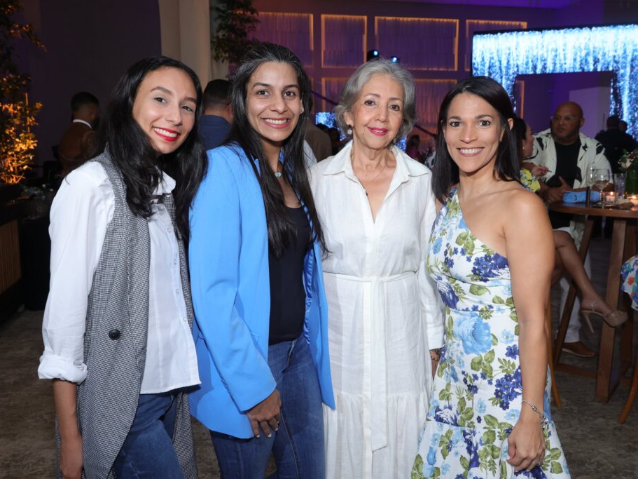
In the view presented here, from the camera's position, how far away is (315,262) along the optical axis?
1940 millimetres

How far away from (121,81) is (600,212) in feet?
9.59

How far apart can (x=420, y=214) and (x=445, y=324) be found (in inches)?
16.5

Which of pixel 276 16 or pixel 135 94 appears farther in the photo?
pixel 276 16

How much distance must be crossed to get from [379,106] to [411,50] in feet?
48.5

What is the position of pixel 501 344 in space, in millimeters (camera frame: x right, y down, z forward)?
(548, 315, 1810)

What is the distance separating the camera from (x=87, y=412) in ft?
4.66

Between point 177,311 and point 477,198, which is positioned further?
point 477,198

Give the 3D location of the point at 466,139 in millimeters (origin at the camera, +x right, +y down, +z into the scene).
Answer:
(455, -308, 1870)

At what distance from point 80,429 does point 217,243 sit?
557 mm

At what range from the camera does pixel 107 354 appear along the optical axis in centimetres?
140

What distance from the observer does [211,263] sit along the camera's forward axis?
1581 millimetres

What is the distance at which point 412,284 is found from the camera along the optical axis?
2.16 metres

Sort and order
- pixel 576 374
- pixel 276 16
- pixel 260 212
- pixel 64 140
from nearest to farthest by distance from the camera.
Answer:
pixel 260 212 → pixel 576 374 → pixel 64 140 → pixel 276 16

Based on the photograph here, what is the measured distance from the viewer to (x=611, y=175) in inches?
159

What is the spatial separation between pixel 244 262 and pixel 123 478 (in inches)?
24.4

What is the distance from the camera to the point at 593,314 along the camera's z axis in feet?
19.3

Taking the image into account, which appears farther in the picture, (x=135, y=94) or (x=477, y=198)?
(x=477, y=198)

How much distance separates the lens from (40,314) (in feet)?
19.2

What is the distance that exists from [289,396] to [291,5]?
14.8 metres

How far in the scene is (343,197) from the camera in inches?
83.9

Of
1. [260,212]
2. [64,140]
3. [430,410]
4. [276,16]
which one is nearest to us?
[260,212]

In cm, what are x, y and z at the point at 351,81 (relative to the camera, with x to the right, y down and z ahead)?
(12, -57, 218)
